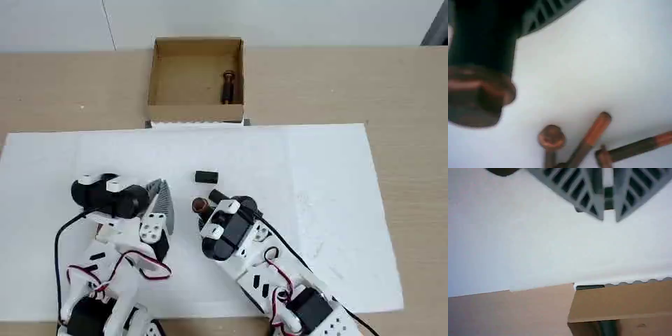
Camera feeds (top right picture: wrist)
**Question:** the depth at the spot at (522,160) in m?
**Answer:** 0.183 m

